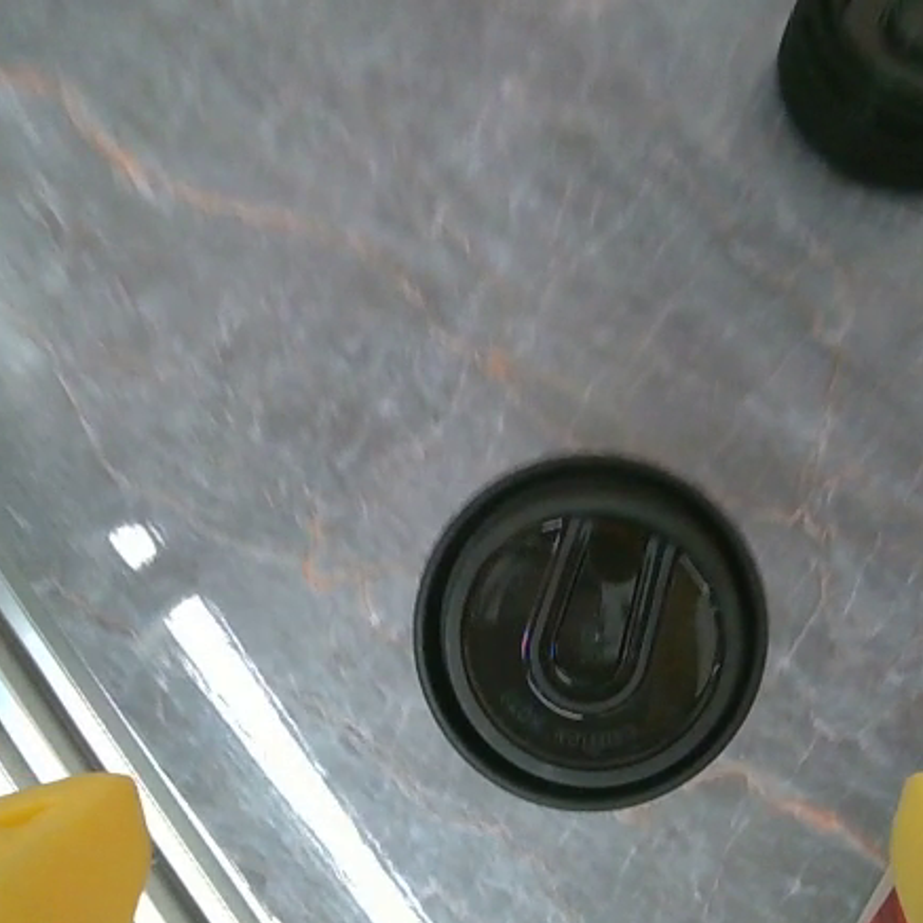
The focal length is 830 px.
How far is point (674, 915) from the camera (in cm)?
29.1
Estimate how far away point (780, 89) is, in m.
0.291
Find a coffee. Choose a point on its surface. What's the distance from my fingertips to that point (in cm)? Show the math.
Where the fingertips would meet: at (520, 810), depth ~ 9.3 cm
Coffee: at (590, 630), depth ~ 19.6 cm
Forward = object depth - fingertip depth = 19.6 - 9.3 = 10.3 cm
Right of the fingertips ~ 1.7 cm
Down from the fingertips ~ -0.4 cm
Total distance = sqrt(forward**2 + right**2 + down**2) = sqrt(10.3**2 + 1.7**2 + (-0.4)**2) = 10.4 cm
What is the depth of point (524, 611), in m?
0.195
